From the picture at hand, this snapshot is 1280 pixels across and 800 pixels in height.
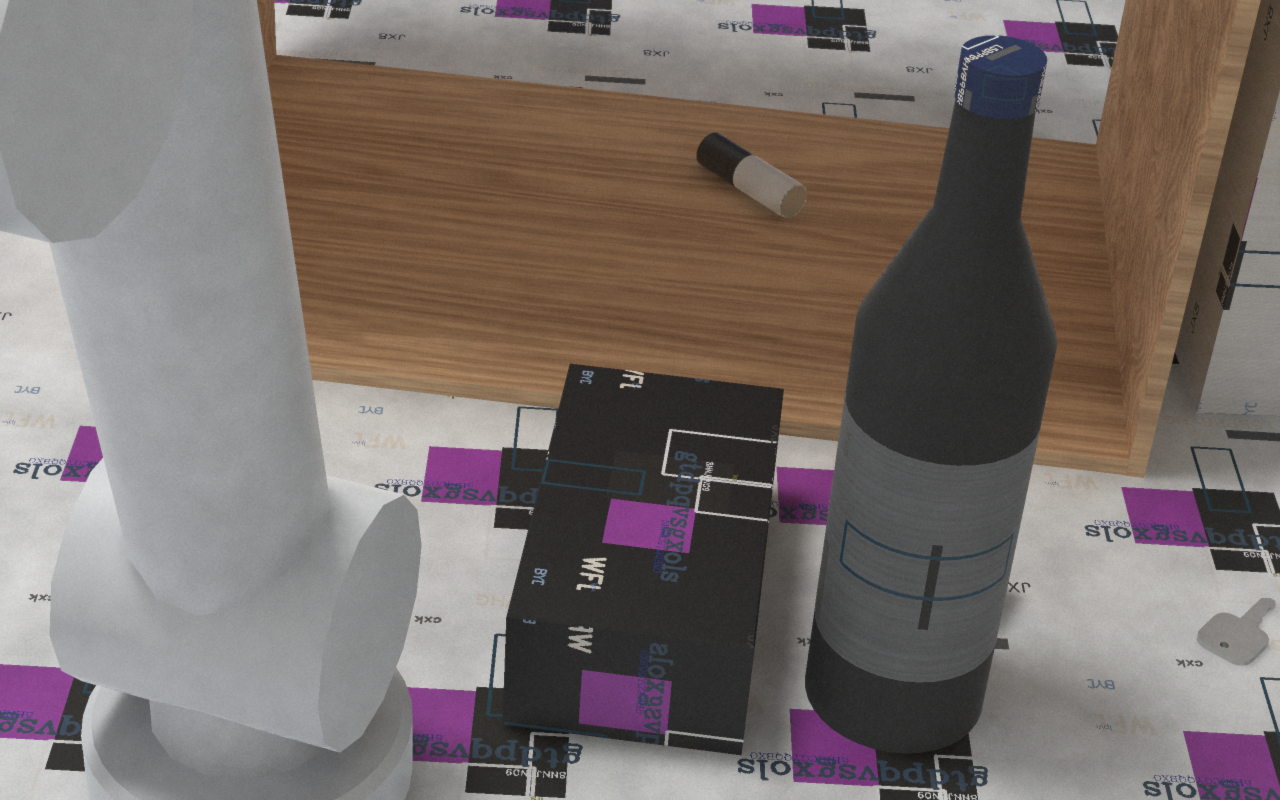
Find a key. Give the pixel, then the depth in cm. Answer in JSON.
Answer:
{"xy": [1237, 634], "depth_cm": 99.9}

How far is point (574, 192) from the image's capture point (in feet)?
4.134

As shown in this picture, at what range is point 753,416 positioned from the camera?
1.011 meters

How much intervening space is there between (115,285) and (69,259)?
1.7 centimetres

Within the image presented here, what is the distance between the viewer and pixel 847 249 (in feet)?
4.033

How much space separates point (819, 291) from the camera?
1.193 meters

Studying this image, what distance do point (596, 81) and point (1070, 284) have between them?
0.338 m

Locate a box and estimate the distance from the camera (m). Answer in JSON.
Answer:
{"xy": [645, 561], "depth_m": 0.925}

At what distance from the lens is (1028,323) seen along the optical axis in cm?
82.5

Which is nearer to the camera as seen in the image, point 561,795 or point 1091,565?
point 561,795

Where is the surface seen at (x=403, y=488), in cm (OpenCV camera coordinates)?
(-11.0, 4.1, 105.1)

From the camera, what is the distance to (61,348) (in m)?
1.125

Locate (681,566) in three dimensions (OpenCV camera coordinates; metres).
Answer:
(0.017, 0.068, 0.924)

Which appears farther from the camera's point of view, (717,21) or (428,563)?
(717,21)

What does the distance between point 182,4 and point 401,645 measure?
1.169ft

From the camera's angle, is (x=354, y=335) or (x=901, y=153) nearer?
(x=354, y=335)

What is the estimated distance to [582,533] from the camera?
36.91 inches

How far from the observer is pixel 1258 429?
1.132 m

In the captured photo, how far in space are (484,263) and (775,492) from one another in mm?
227
